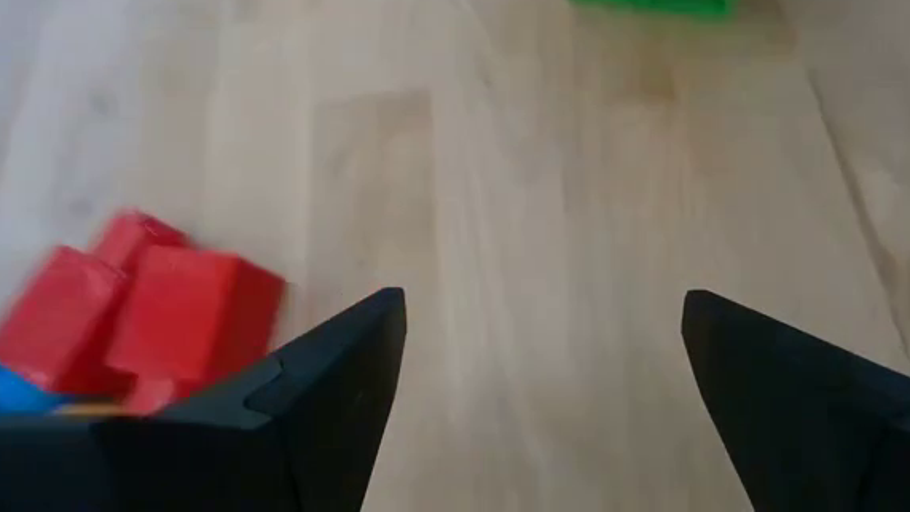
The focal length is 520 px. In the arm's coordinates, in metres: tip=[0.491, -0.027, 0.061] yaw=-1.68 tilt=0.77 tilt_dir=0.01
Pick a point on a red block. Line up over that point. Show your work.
Red block: at (54, 334)
Going straight down, the gripper lands at: (555, 366)
Error right in the image ≈ -0.151 m
Error up in the image ≈ 0.007 m
Image right, in the arm's axes = (cos(yaw), sin(yaw)) = (cos(-1.68), sin(-1.68)) = (-0.109, -0.994)
Image up, in the arm's axes = (-sin(yaw), cos(yaw)) = (0.994, -0.109)
Move = error right × image right + error up × image up = -0.151 × (-0.109, -0.994) + 0.007 × (0.994, -0.109) = (0.023, 0.149) m
New position = tip + move = (0.491, -0.027) + (0.023, 0.149) = (0.514, 0.122) m
Length of the move = √(0.023² + 0.149²) = 0.151 m
Lined up to begin with (within 0.02 m)? 0.151 ≥ 0.02, so no
